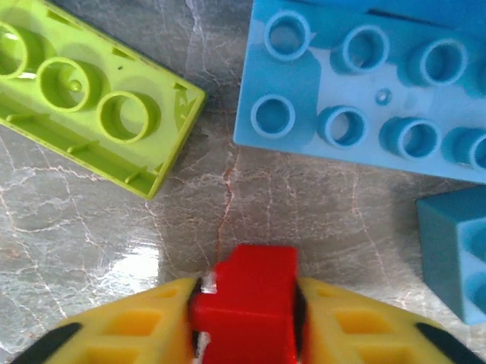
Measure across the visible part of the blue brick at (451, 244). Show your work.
Real span ≈ 3.4 cm
Edges: (451, 192), (451, 309)
Apparent span = 309 - 192 = 117 px
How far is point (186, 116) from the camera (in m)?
0.075
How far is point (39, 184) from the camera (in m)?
0.091
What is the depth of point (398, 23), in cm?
6.0
